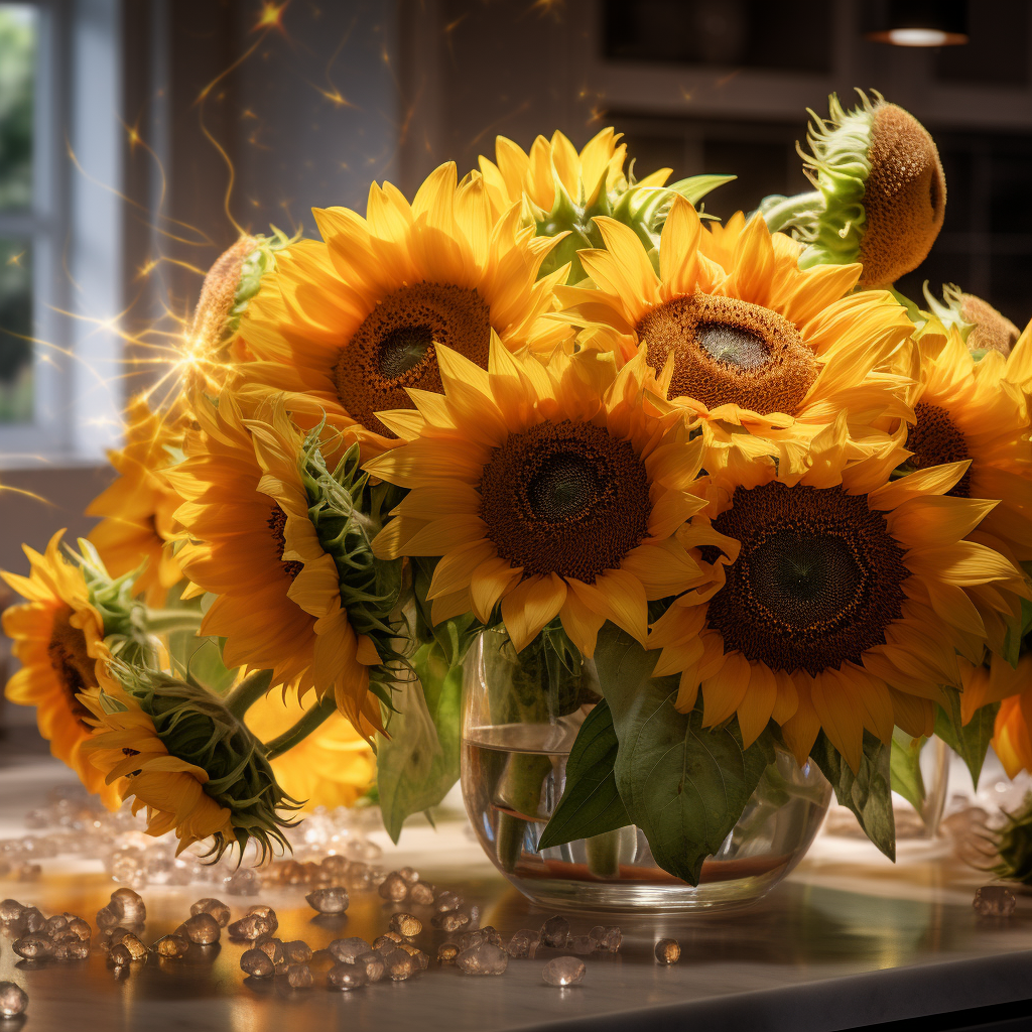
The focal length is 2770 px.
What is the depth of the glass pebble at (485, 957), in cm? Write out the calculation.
Opposite edges: (456, 959), (508, 959)
True size ≈ 2.2 cm
Size in pixels = 508 - 456 = 52 px
Depth = focal length * true size / size in pixels = 2770 * 2.2 / 52 = 117.2 cm
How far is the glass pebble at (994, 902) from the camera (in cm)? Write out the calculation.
Opposite edges: (972, 901), (1016, 901)
True size ≈ 2.0 cm
Size in pixels = 1016 - 972 = 44 px
Depth = focal length * true size / size in pixels = 2770 * 2.0 / 44 = 125.9 cm
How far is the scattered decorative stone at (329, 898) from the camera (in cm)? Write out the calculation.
Opposite edges: (308, 903), (349, 898)
True size ≈ 1.9 cm
Size in pixels = sqrt((349 - 308)^2 + (903 - 898)^2) = 41 px
Depth = focal length * true size / size in pixels = 2770 * 1.9 / 41 = 128.4 cm
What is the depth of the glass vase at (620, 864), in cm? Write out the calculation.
Opposite edges: (464, 667), (821, 825)
True size ≈ 18.1 cm
Size in pixels = sqrt((821 - 464)^2 + (825 - 667)^2) = 390 px
Depth = focal length * true size / size in pixels = 2770 * 18.1 / 390 = 128.6 cm
